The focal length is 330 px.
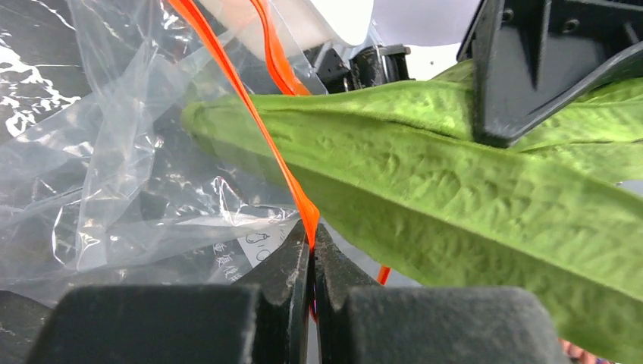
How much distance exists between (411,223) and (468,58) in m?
0.11

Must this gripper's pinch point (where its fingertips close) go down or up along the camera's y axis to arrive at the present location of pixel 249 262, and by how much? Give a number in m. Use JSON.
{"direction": "down", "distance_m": 0.071}

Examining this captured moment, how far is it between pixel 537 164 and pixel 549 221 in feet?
0.07

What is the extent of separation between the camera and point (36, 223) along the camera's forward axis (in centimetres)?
24.9

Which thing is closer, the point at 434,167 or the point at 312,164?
the point at 434,167

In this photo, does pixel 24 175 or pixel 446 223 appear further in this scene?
pixel 24 175

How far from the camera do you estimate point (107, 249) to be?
0.28m

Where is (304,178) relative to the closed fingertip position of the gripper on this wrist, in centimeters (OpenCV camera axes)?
(-0.4, -2.2, 1.2)

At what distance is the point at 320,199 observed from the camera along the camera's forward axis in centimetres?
16.2

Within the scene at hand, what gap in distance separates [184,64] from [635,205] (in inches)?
14.49

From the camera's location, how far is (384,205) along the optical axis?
0.14 meters

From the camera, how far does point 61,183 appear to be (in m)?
0.27

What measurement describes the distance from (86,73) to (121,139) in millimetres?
64

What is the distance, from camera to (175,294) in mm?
34

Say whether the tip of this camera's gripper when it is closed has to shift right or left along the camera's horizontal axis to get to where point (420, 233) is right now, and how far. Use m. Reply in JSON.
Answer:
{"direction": "right", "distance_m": 0.046}

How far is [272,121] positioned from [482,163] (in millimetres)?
101

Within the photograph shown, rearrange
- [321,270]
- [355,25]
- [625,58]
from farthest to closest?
1. [355,25]
2. [625,58]
3. [321,270]

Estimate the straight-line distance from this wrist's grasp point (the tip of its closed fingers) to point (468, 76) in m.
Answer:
0.11

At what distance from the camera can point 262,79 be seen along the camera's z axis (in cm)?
42.9

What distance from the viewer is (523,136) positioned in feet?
0.45

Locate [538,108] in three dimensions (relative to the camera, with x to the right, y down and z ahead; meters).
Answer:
(0.094, -0.032, 0.136)

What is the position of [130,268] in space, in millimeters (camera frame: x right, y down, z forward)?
(-165, 74, 289)

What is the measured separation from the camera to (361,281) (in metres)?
0.08

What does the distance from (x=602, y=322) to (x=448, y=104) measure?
0.10m

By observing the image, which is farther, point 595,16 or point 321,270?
point 595,16

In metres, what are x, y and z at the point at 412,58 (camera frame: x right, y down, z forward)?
(0.133, -0.173, 0.448)

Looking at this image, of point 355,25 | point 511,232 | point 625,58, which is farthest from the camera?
point 355,25
